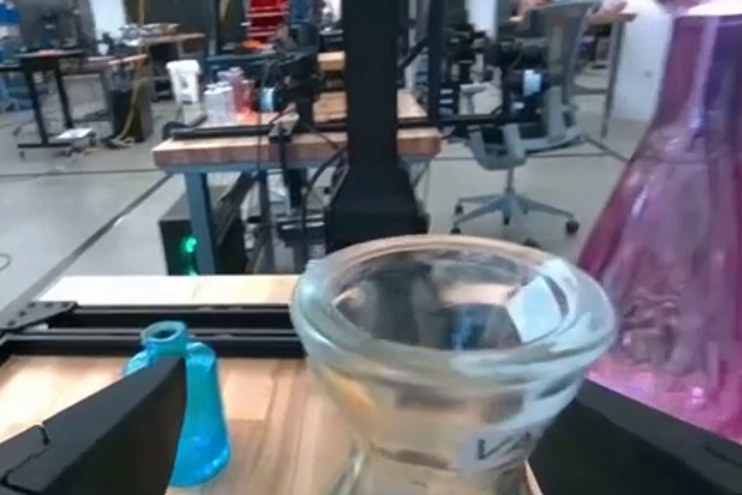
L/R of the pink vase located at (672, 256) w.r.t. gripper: right
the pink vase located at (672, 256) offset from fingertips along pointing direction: 6.3 centimetres
